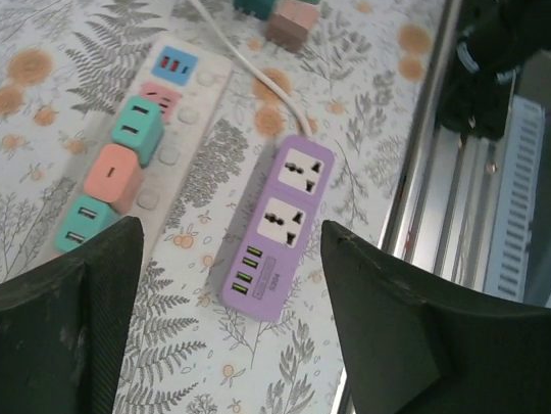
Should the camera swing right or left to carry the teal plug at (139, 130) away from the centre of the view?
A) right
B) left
A
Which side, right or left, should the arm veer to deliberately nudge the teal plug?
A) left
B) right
A
